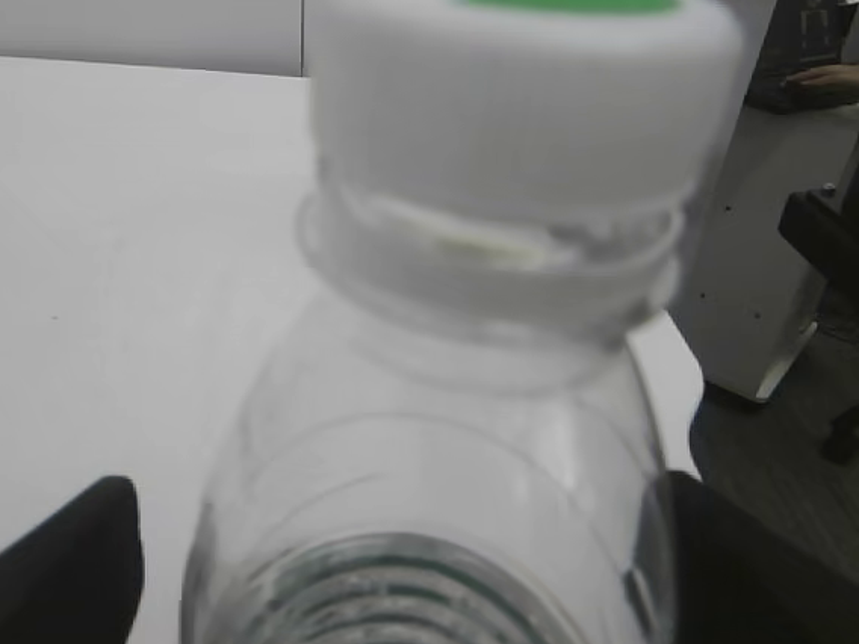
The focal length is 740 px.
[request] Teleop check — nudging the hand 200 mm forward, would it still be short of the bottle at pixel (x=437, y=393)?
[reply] No.
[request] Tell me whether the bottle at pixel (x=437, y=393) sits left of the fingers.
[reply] No.
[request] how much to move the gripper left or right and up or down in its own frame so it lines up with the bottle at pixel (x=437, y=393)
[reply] 21 mm right / 59 mm down.
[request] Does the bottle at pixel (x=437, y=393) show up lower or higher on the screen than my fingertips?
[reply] Higher.
